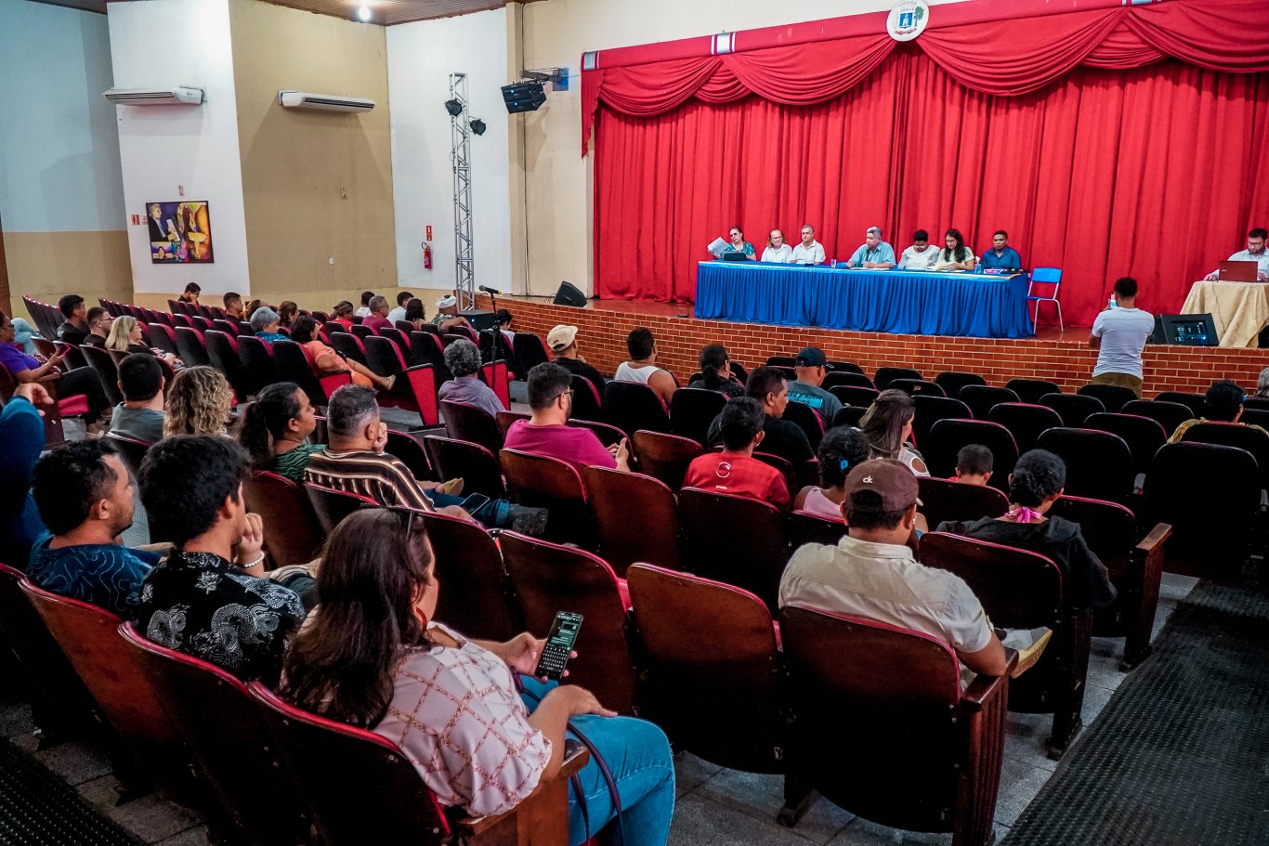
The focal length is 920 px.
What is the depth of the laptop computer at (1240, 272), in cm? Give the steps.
Endpoints: (1218, 269), (1257, 270)
Physical size ≈ 34.6 cm
Size in the image = √((1257 - 1218)² + (270 - 269)²) = 39 px
Depth = focal length × physical size / size in the image = 920 × 34.6 / 39 = 816.2 cm
